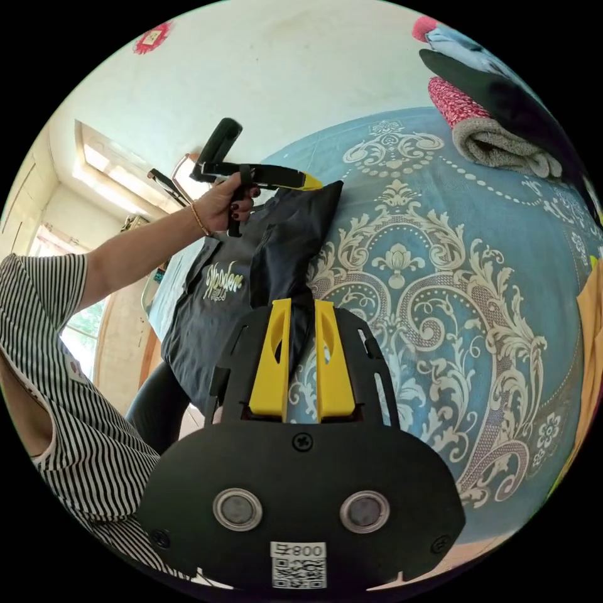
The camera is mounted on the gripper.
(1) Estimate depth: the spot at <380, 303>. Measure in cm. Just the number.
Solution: 15.2
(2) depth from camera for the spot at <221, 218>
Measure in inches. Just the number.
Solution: 9.2
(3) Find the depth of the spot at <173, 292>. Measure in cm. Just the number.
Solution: 56.3
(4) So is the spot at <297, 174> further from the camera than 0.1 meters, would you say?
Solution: Yes
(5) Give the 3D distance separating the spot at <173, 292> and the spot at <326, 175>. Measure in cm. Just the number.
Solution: 64.0
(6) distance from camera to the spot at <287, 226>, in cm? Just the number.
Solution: 23.5
